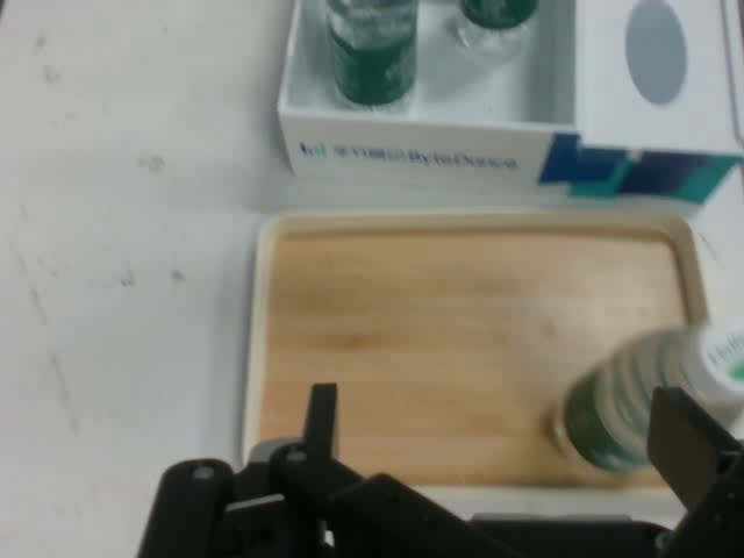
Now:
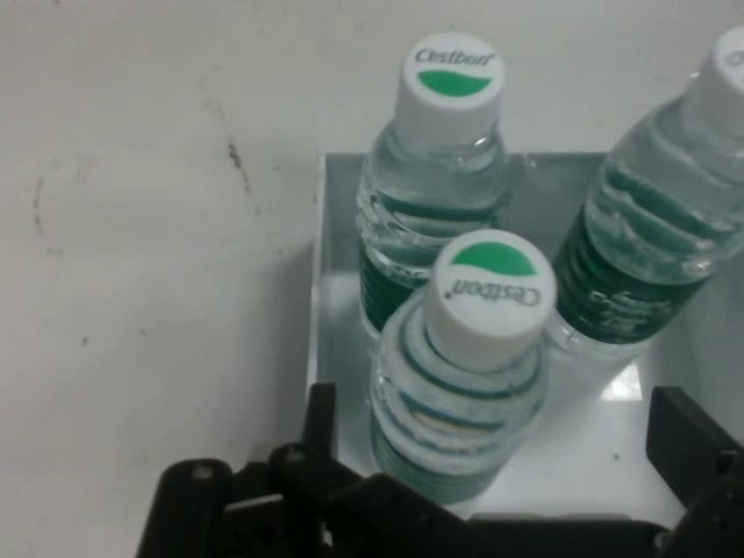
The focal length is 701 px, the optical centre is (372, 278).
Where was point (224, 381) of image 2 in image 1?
[249, 54]
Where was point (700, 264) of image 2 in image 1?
out of view
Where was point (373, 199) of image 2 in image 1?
out of view
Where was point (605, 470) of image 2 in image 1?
[482, 114]
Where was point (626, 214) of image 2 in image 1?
out of view
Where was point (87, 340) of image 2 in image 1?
[164, 25]
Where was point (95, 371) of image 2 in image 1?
[169, 43]
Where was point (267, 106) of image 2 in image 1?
out of view
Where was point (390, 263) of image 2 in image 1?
out of view
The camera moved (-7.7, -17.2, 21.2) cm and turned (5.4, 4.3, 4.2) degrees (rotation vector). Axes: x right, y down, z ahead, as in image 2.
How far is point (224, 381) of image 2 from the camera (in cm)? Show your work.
Same point in image 1: (249, 54)
Lens distortion: small
Without the rotation = (249, 54) rotated by (-5.4, -4.3, -4.2) degrees = (184, 133)
Shift in y = 133 - 381 = -248 px
Pixels from centre = 133 - 278 = -145 px
Depth = (focal length * move down - pixels from centre * move ahead) / shift = (701 * (-17.2) - (-145) * 21.2) / (-248) = (-12057.2 - (-3074)) / (-248) = -8983.2 / (-248) = 36.2 cm
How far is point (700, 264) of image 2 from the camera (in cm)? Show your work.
Same point in image 1: out of view, so can't triangulate
Depth by eye: about 27.2 cm
